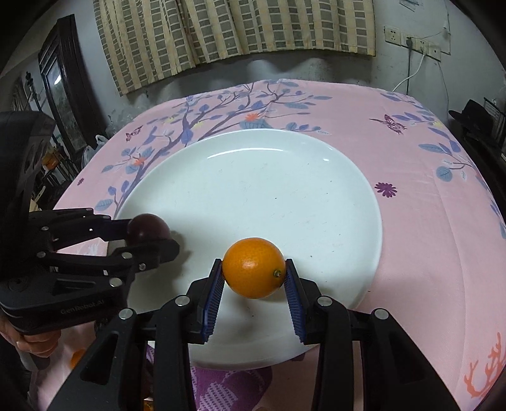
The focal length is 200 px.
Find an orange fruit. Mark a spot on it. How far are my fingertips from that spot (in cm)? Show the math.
Where the fingertips would meet: pixel (255, 269), depth ≈ 12.9 cm
Orange fruit: pixel (253, 267), depth ≈ 10.1 cm
Ahead = object depth − fingertip depth = 10.1 − 12.9 = -2.8 cm
Right of the fingertips ≈ -0.1 cm
Down from the fingertips ≈ -0.9 cm
Total distance = √(ahead² + right² + down²) = √((-2.8)² + (-0.1)² + (-0.9)²) = 2.9 cm
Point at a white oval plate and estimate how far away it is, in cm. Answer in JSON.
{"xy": [287, 189], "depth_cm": 19.8}
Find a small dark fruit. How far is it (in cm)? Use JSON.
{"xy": [145, 227], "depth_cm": 13.3}
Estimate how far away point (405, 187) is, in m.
0.171
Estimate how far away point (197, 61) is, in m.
0.645
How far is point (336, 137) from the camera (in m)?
0.251
